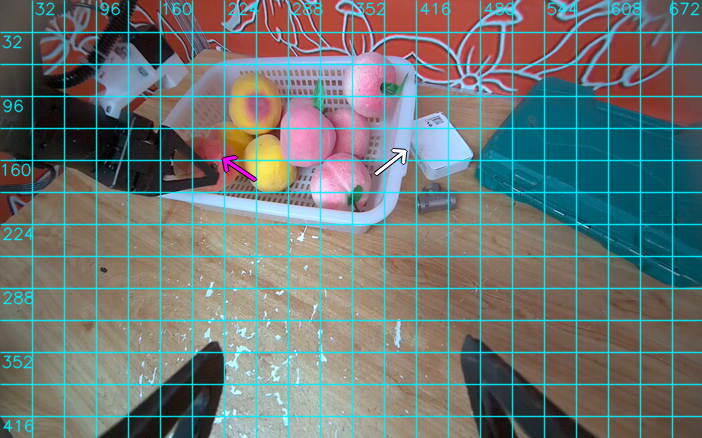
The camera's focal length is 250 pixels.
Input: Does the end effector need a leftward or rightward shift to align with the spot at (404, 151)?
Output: right
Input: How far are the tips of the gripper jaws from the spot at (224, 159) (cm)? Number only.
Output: 29.0
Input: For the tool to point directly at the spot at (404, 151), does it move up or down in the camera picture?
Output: up
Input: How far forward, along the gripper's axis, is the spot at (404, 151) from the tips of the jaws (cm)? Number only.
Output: 21.4
